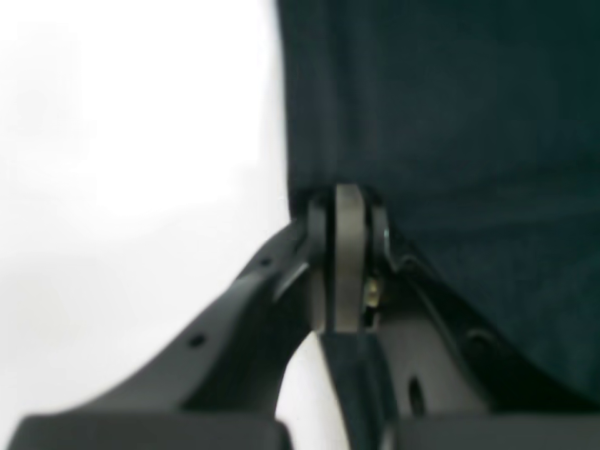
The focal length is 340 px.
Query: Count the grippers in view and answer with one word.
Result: One
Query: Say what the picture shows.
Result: The picture shows a close-up of a dark gripper at the edge of a dark, folded-looking cloth beside a bright white surface.
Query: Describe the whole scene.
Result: A dark gripper reaches up from the bottom of the frame, with its fingers close together at the edge of a piece of dark fabric. The fabric covers the right side and has a visible fold or seam running across it. The left side is a plain, bright white surface.
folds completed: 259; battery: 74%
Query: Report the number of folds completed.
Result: 259 folds have been completed.
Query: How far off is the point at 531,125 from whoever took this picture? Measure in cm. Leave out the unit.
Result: 11.7
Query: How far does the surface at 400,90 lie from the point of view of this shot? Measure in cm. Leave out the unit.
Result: 11.7
